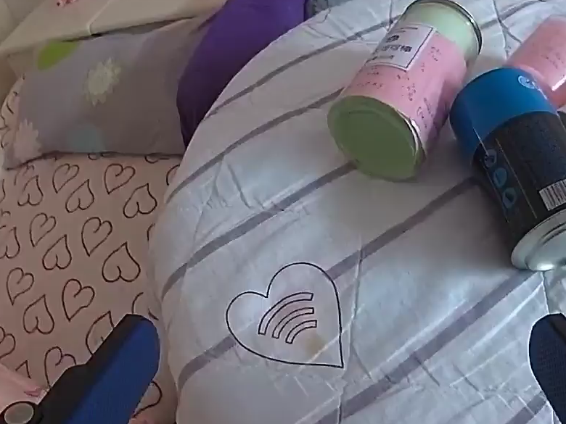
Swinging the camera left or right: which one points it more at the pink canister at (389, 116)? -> right
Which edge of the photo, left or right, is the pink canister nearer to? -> right
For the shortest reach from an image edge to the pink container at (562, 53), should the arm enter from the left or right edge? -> right
